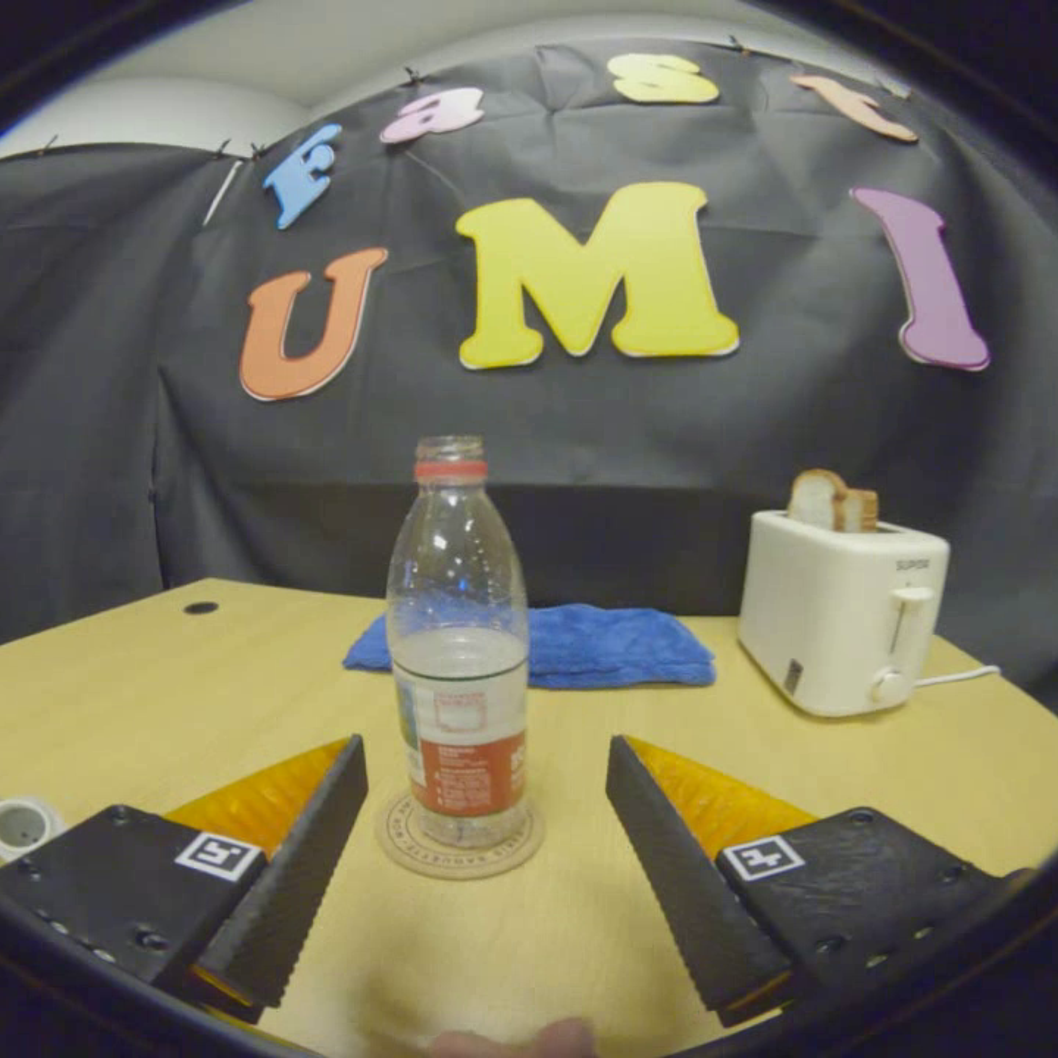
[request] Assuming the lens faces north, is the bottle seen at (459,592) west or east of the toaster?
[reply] West
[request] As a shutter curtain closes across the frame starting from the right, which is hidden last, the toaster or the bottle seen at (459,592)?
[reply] The bottle
